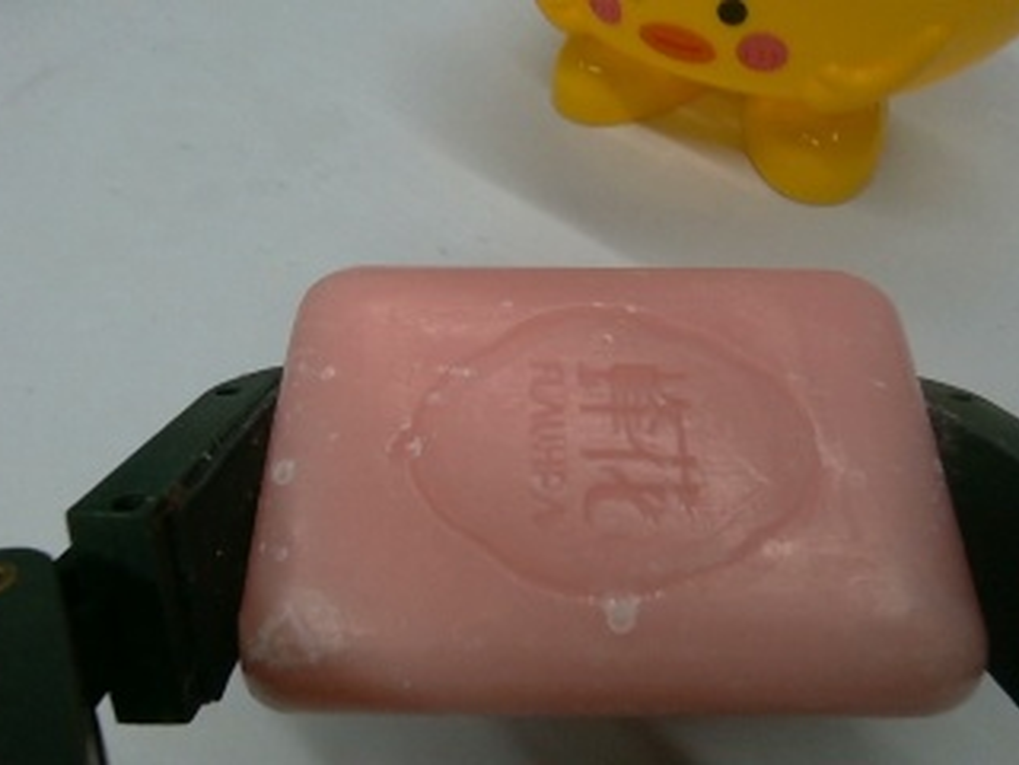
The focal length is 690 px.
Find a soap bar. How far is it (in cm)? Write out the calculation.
Position in the image: (606, 511)
Edges: (262, 490), (944, 490)
Size in the image = 944 - 262 = 682 px
Physical size ≈ 7.4 cm
Distance = focal length × physical size / size in the image = 690 × 7.4 / 682 = 7.5 cm
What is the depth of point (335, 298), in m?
0.086
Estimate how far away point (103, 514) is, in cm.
6.2
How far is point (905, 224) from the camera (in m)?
0.162
